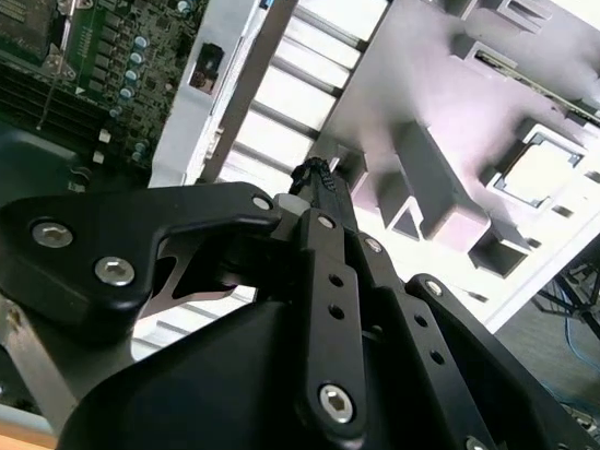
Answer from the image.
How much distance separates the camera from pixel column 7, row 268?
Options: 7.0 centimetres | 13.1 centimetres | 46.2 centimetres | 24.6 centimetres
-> 7.0 centimetres
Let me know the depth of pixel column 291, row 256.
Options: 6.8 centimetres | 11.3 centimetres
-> 11.3 centimetres
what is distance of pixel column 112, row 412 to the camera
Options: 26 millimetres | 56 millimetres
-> 56 millimetres
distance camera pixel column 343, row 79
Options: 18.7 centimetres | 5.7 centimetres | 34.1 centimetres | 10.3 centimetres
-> 34.1 centimetres
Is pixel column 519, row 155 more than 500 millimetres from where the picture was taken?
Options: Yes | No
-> No
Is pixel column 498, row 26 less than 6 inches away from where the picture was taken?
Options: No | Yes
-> No
